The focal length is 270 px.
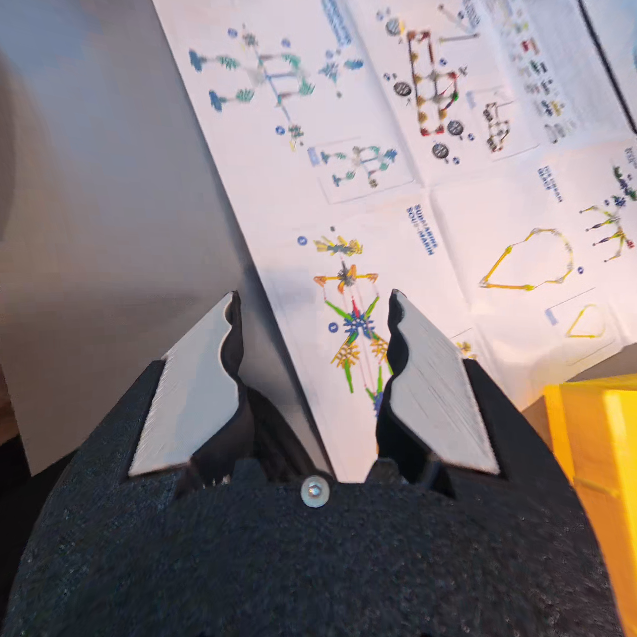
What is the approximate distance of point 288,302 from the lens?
0.174m

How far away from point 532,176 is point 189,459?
0.329m

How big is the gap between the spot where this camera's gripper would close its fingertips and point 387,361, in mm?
71

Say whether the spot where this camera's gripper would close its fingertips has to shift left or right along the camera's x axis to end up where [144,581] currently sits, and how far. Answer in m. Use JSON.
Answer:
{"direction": "left", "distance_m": 0.027}

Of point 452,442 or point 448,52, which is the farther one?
point 448,52

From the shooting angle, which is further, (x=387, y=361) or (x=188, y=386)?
(x=387, y=361)

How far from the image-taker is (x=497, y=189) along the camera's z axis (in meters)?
0.230

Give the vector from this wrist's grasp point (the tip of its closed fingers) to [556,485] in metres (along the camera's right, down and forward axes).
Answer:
(0.050, 0.050, -0.096)

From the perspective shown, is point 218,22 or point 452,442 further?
point 218,22

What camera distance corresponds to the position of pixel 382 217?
0.656 ft

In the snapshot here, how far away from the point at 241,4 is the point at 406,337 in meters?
0.271

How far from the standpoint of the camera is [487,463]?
6.0 cm

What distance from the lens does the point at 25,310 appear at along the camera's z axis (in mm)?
141

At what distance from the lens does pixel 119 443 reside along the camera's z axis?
63 millimetres

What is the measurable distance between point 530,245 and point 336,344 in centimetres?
19.7

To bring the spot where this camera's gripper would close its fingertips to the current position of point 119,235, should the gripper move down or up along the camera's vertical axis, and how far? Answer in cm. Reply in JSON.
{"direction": "up", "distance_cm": 3.5}

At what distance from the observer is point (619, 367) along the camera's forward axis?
0.238 metres

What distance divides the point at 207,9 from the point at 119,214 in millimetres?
164

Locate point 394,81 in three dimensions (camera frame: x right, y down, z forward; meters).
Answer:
(0.063, -0.195, 0.220)

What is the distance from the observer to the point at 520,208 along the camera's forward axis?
0.766ft

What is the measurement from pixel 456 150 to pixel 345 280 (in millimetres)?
157

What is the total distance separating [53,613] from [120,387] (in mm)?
126

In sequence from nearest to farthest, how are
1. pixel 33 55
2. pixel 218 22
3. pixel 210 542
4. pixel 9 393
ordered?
pixel 210 542 < pixel 9 393 < pixel 33 55 < pixel 218 22

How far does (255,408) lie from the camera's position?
150 mm

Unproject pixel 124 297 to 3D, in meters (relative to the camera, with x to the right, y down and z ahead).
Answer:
(-0.111, -0.012, 0.153)

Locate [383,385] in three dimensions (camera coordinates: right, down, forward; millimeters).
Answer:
(44, 45, 181)

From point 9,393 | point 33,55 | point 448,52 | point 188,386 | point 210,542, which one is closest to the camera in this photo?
point 210,542
